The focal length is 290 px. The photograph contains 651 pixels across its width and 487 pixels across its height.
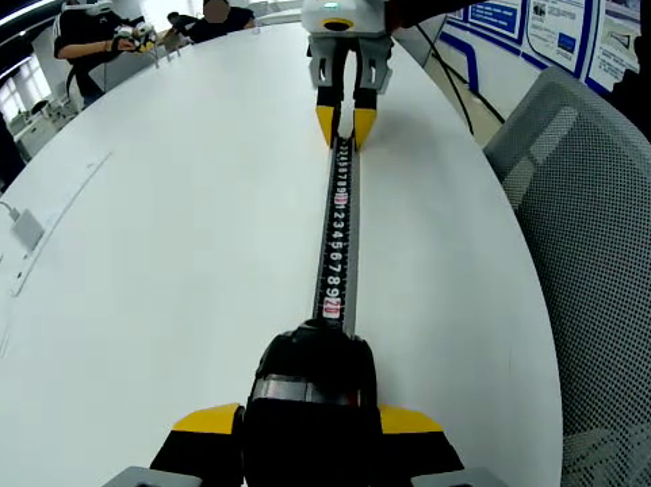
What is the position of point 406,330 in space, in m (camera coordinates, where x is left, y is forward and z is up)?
(-0.055, 0.180, -0.057)

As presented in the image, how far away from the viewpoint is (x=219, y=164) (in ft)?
1.02

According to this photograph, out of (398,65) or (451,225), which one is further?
(398,65)

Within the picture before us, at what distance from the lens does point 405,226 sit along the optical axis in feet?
0.78

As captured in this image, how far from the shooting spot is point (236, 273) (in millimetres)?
214

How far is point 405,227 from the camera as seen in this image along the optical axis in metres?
0.24

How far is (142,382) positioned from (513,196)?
15.93 inches

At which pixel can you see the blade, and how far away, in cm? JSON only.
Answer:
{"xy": [337, 232], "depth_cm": 22.3}

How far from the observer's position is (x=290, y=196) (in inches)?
10.41

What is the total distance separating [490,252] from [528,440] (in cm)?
15.4

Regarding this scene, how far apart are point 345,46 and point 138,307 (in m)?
0.33

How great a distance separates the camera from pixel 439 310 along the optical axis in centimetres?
18.8

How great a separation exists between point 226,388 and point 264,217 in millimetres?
148

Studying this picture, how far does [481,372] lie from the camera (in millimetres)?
157

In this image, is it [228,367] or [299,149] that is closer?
[228,367]

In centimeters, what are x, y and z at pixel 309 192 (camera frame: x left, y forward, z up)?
(1.5, 26.7, 4.8)

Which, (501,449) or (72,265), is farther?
(72,265)

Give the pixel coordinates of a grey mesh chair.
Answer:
[620, 286]

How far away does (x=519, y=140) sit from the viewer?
264mm
